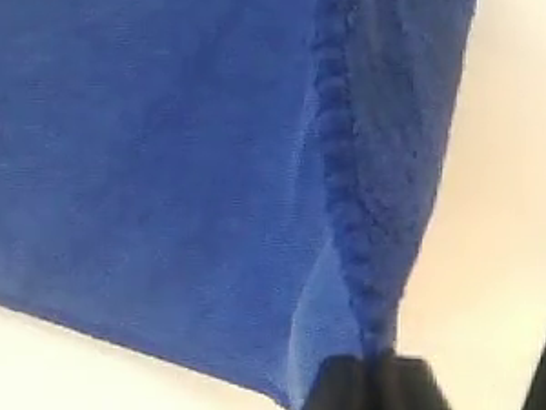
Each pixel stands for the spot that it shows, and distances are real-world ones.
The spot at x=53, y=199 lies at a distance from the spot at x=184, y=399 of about 9.9 centimeters.
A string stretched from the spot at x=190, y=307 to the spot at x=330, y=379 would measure 27.7 centimeters.
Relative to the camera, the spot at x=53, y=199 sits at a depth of 38.3 centimeters.
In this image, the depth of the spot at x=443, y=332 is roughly 40.3 centimeters.
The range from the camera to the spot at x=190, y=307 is 38.1 centimeters.
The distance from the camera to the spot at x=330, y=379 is 10.7 centimeters.
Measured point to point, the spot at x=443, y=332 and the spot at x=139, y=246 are 14.0 centimeters apart.
